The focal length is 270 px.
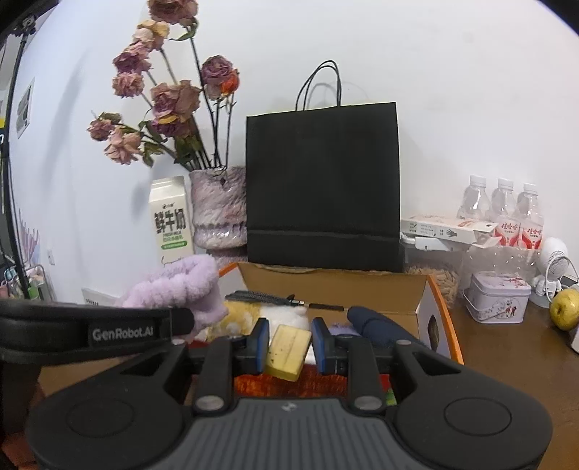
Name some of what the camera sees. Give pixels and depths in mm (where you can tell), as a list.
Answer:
- small tin (498, 302): 318 mm
- cream plush toy (239, 318): 295 mm
- black cable (268, 298)
- yellow-green apple (565, 309)
- lilac cloth (181, 289): 167 mm
- small yellow block (288, 347): 115 mm

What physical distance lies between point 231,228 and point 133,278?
0.534 metres

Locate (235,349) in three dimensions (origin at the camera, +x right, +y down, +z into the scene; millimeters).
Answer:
(-21, 33, 95)

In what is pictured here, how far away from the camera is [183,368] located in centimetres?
7.9

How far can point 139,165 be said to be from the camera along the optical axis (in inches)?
25.11

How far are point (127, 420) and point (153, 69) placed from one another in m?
0.817

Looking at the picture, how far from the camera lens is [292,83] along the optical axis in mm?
451

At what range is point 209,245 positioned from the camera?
468 mm

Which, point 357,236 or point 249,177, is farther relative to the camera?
point 249,177

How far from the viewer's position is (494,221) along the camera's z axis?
1.200 feet

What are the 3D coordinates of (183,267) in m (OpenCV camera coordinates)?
(-0.080, 0.005, 0.191)

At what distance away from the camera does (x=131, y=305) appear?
149mm

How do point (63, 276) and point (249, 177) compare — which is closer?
point (249, 177)

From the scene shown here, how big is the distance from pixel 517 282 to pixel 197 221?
565mm

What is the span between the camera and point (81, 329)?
7.0 cm

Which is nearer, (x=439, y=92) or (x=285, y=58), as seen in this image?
(x=439, y=92)

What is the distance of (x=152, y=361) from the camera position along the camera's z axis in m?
0.076

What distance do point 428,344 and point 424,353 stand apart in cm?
25.0
